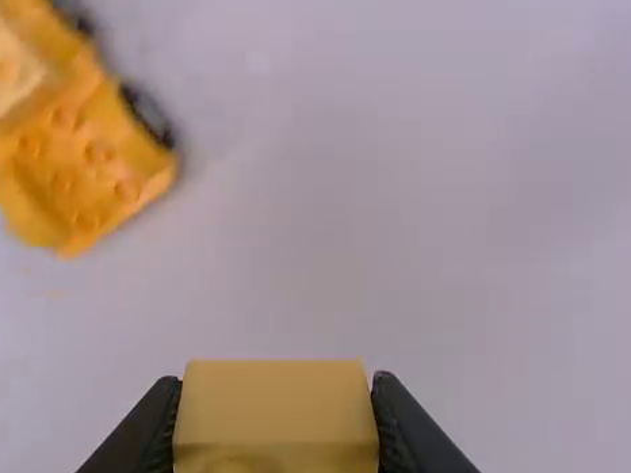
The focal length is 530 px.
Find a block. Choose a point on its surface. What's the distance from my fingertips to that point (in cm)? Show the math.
Where the fingertips would meet: pixel (275, 404), depth: about 9.5 cm
Block: pixel (274, 437), depth: about 7.9 cm
Ahead = object depth - fingertip depth = 7.9 - 9.5 = -1.6 cm
Right of the fingertips: about 0.0 cm
Down from the fingertips: about -0.1 cm
Distance = sqrt(ahead^2 + right^2 + down^2) = sqrt((-1.6)^2 + 0.0^2 + (-0.1)^2) = 1.6 cm
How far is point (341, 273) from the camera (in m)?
0.206
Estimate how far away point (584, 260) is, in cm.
20.2
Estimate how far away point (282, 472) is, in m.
0.079
